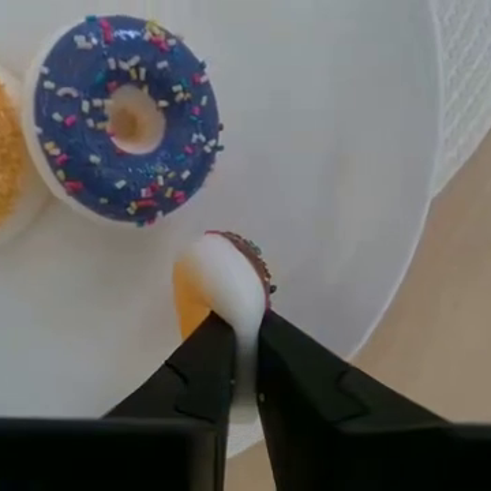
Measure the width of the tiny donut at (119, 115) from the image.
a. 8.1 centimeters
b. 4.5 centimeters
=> b.
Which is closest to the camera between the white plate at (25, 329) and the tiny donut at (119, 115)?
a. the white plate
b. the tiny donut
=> b.
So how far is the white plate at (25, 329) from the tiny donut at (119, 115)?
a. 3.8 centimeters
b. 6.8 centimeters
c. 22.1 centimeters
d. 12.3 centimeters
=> b.
